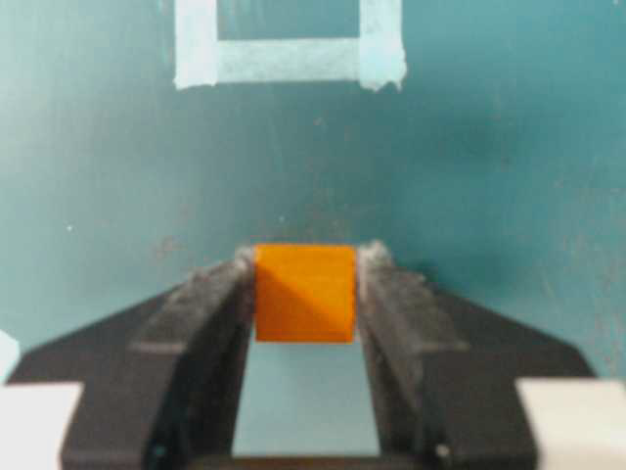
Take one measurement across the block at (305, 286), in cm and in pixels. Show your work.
Actual span ≈ 2.4 cm
Opposite edges: (305, 245), (305, 342)
Span in the image = 342 − 245 = 97 px
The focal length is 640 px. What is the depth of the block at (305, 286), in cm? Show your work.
Depth = focal length × actual span ÷ span in the image = 640 × 2.4 ÷ 97 = 15.8 cm
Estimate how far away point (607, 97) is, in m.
0.184
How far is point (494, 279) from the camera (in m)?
0.185
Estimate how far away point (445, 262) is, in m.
0.185
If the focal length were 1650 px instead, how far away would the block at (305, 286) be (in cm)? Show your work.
Depth = focal length × actual span ÷ span in the image = 1650 × 2.4 ÷ 97 = 40.8 cm
